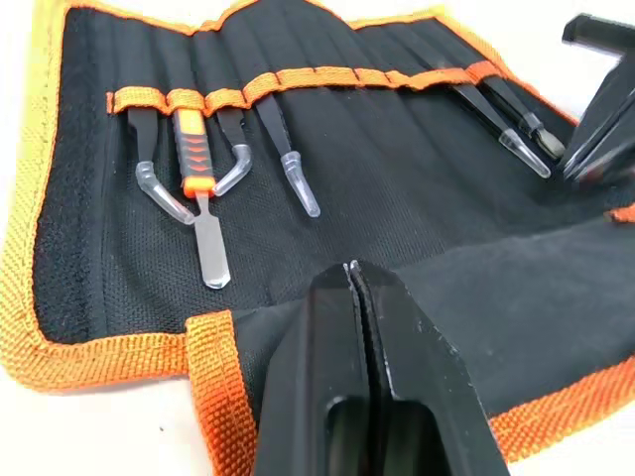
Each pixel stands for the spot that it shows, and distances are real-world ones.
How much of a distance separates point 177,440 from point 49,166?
8.7 cm

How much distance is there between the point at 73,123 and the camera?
0.417 feet

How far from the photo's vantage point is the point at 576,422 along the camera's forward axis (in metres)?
0.087

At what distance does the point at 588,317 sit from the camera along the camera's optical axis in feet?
0.350

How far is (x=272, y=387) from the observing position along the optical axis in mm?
61

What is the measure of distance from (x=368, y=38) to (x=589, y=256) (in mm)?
146

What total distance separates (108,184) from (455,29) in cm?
20.0

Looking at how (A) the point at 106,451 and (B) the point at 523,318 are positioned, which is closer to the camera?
(A) the point at 106,451

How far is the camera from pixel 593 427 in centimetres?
9.1

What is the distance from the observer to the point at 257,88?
151 millimetres

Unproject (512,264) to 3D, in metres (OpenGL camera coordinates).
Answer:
(0.058, -0.008, -0.116)

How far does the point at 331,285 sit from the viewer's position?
0.082 metres

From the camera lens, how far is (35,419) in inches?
3.29

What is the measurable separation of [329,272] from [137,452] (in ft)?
0.185

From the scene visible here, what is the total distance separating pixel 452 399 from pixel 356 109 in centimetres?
12.5

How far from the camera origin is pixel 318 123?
144mm

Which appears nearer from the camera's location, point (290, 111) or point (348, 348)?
point (348, 348)

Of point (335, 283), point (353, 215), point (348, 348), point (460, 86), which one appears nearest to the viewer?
point (348, 348)

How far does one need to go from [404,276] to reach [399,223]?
0.064 ft

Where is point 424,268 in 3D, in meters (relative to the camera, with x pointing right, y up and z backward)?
(0.030, -0.009, -0.111)

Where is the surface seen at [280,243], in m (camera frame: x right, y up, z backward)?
(-0.011, -0.002, -0.115)

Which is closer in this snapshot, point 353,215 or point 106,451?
point 106,451

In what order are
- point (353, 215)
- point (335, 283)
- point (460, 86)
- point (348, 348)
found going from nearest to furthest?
point (348, 348)
point (335, 283)
point (353, 215)
point (460, 86)
